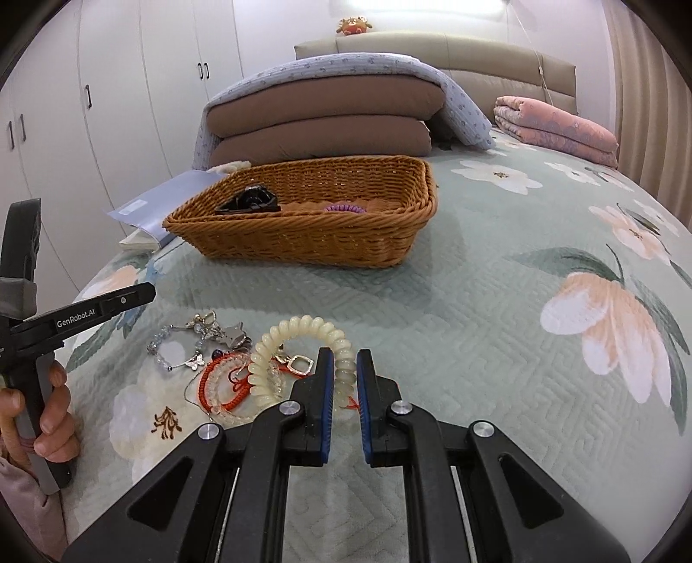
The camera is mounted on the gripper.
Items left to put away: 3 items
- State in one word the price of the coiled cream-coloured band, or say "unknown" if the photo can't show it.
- Unknown
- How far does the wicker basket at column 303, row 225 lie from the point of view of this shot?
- 19.3 centimeters
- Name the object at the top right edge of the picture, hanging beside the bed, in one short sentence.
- It is a beige curtain.
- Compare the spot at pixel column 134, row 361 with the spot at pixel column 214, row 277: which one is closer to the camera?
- The spot at pixel column 134, row 361
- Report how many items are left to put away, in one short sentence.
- There are 3 items left to put away.
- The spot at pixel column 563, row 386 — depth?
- 12.3 centimeters
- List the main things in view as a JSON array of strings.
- ["woven basket", "bed", "floral bedspread", "bracelets", "coiled cream-coloured band", "purple coiled band", "folded brown bedding", "folded pink bedding", "white cabinets", "curtain", "headboard", "hand", "black grippers"]
